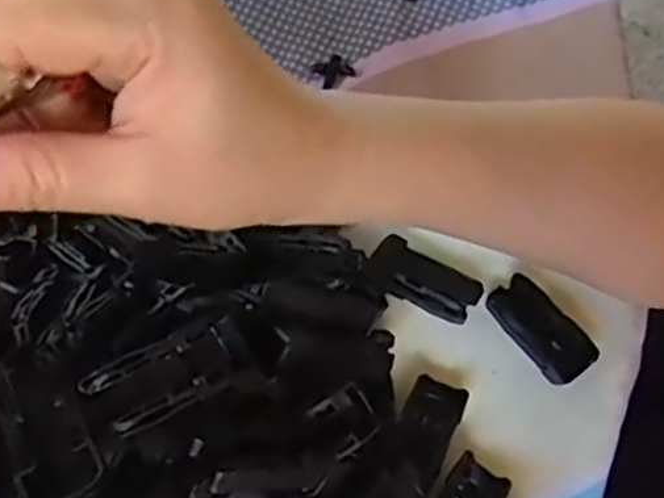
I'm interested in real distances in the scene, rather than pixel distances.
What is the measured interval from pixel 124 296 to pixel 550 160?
14.7 cm

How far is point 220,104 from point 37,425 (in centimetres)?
9.8

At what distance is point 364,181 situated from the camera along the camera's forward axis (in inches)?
9.90

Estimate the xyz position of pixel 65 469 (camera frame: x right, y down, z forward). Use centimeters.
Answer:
(-7.0, 5.8, 21.9)

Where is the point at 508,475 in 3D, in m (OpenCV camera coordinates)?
(0.066, 0.085, 0.300)

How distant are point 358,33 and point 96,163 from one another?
235 mm

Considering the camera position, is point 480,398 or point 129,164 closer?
point 129,164

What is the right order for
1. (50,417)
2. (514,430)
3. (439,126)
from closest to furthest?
(50,417)
(439,126)
(514,430)

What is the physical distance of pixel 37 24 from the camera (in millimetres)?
194

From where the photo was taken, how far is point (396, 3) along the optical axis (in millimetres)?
422

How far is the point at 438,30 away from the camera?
41.0cm

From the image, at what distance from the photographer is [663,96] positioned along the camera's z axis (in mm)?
1350

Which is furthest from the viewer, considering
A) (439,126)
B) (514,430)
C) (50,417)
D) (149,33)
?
(514,430)

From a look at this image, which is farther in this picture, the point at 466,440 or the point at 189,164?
the point at 466,440

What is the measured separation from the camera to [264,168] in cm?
22.2

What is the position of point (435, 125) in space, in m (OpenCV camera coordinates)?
(0.034, -0.040, 0.264)

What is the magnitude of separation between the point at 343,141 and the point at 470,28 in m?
0.20

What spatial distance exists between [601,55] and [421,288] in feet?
0.55

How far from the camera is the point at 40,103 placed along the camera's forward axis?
0.23m

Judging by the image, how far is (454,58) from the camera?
0.39 metres

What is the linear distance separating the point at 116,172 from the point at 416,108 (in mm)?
103

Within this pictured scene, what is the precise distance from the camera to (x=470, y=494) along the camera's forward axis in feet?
0.96

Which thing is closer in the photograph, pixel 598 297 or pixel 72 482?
pixel 72 482
